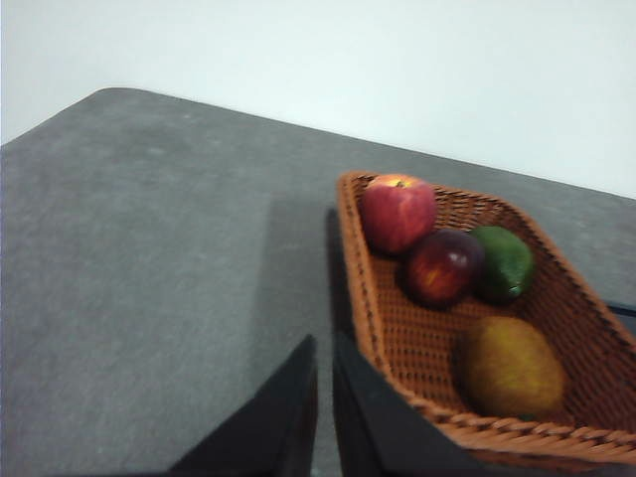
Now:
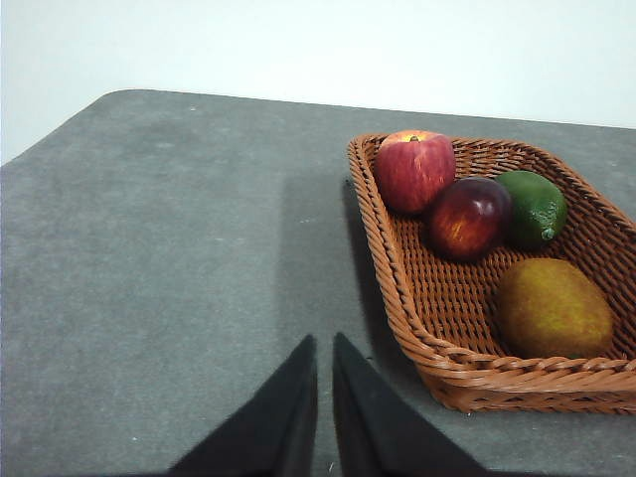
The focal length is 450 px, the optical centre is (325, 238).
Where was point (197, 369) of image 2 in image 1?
[167, 387]
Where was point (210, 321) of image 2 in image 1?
[185, 339]
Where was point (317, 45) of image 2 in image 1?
[318, 73]
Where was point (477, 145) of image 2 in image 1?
[458, 195]
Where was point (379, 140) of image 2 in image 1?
[367, 178]
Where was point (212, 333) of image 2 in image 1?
[186, 352]
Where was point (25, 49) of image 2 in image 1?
[26, 32]
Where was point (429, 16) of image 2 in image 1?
[428, 62]
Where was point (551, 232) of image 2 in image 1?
[517, 289]
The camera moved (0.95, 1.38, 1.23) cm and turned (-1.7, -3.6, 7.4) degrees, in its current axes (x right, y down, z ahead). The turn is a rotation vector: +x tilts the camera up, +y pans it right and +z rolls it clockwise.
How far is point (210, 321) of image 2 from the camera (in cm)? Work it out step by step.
Same point in image 1: (185, 339)
Lens distortion: small
With the camera's turn undone = (185, 339) rotated by (1.7, 3.6, -7.4) degrees = (229, 339)
Shift in x = 229 - 210 = 19 px
Pixels from centre = 229 - 325 = -96 px
Depth = (focal length · move right - pixels from centre · move ahead) / shift = (450 · 0.95 - (-96) · 1.23) / 19 = (427.5 - (-118.08)) / 19 = 545.58 / 19 = 28.7 cm
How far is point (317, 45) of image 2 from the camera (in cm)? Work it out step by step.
Same point in image 1: (318, 73)
Lens distortion: small
With the camera's turn undone = (318, 73) rotated by (1.7, 3.6, -7.4) degrees = (324, 58)
Shift in y = 58 - 45 = 13 px
Pixels from centre = 58 - 238 = -180 px
Depth = (focal length · move down - pixels from centre · move ahead) / shift = (450 · 1.38 - (-180) · 1.23) / 13 = (621 - (-221.4)) / 13 = 842.4 / 13 = 64.8 cm
